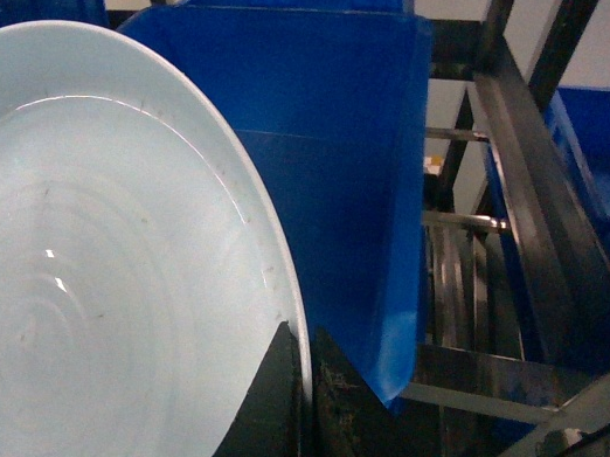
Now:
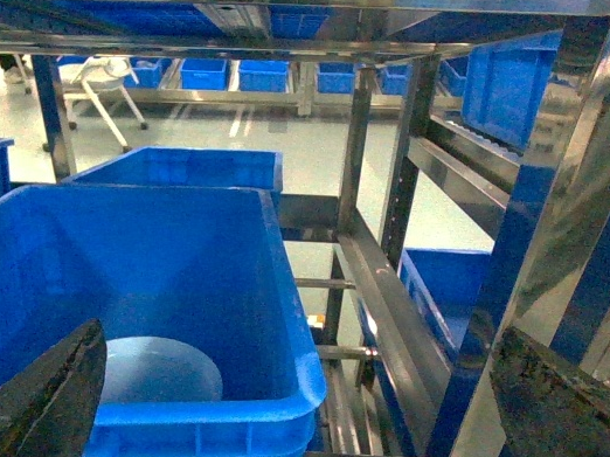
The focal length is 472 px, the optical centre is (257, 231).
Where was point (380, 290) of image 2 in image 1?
[520, 145]
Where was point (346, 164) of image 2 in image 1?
out of view
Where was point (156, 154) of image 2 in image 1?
out of view
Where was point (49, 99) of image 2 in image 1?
out of view
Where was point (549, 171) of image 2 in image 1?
out of view
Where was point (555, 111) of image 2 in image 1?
out of view
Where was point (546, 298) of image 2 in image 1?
out of view
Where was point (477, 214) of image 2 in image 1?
out of view
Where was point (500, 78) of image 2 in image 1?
out of view
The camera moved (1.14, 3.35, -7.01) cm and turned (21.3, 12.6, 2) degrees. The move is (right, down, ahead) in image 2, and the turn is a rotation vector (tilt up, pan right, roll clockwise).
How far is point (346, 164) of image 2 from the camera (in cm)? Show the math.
Match in image 1: out of view, so can't triangulate
Depth: about 104.2 cm
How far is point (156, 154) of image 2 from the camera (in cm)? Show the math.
Match in image 1: out of view, so can't triangulate
Depth: about 107.7 cm
